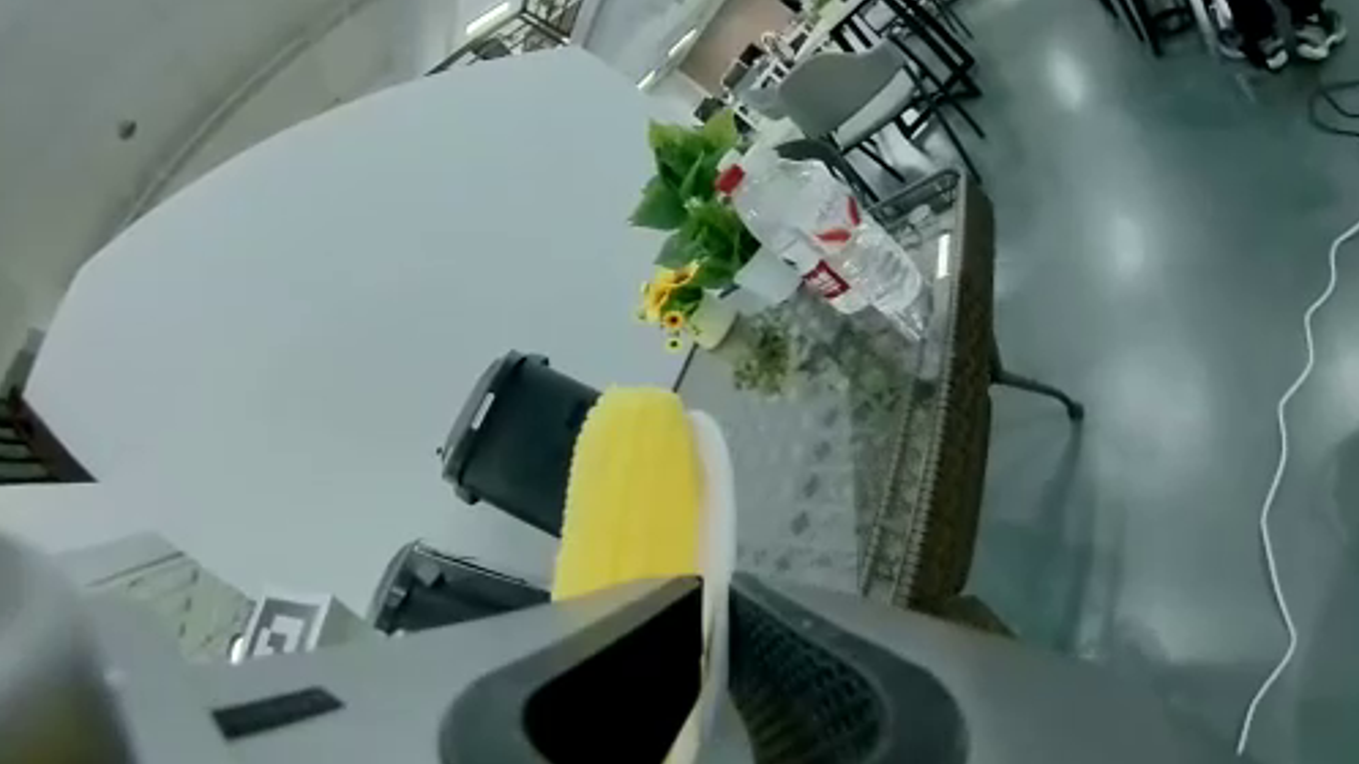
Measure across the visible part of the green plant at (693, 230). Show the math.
True size ~ 24.0 cm
Opposite edges: (674, 128), (704, 289)
Size in pixels = sqrt((704 - 674)**2 + (289 - 128)**2) = 164 px
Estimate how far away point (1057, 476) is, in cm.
72.1
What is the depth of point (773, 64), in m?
4.142
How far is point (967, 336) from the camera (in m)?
0.354
